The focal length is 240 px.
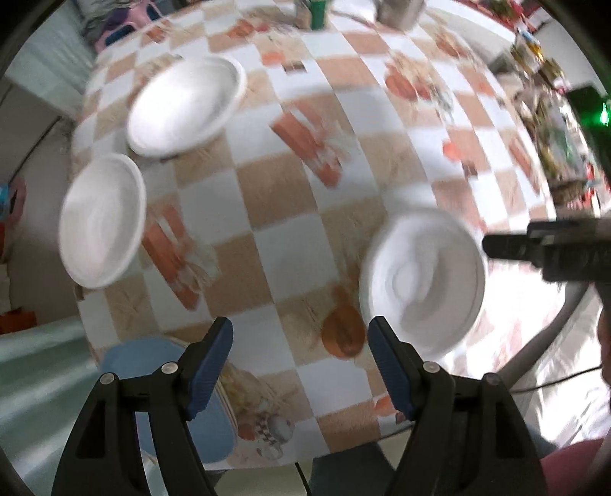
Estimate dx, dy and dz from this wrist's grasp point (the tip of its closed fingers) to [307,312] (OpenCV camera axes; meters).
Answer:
(0.005, 0.013, 0.082)

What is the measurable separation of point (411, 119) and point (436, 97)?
0.08 metres

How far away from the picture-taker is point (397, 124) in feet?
0.72

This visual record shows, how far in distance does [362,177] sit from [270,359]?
20.0cm

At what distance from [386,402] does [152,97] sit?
44.7 centimetres

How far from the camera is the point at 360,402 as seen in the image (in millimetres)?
212

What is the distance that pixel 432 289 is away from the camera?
0.684 feet

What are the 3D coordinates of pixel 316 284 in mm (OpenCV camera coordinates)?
(13, 22, 213)

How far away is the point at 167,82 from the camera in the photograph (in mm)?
186

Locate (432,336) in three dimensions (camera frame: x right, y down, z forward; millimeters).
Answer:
(124, 72, 189)

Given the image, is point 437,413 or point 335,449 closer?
point 437,413

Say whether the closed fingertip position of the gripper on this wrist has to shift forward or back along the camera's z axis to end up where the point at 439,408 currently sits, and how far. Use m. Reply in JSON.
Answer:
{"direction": "back", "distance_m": 0.082}

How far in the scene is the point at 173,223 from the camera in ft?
0.68

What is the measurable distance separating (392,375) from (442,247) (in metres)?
0.17

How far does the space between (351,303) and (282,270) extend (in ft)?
0.23

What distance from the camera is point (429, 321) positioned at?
198mm

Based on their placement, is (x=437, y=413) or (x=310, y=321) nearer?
(x=437, y=413)

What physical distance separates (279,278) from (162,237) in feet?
0.42

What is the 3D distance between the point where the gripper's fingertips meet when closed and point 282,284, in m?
0.08

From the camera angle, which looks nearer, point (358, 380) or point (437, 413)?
point (437, 413)

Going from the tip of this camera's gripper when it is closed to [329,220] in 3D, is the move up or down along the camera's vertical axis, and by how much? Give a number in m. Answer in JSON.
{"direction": "up", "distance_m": 0.072}

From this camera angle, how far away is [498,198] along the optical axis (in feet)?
0.74

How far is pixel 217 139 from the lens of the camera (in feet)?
0.69

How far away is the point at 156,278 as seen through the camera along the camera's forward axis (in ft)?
0.68

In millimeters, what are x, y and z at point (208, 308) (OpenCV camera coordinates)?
(-90, 46, 208)
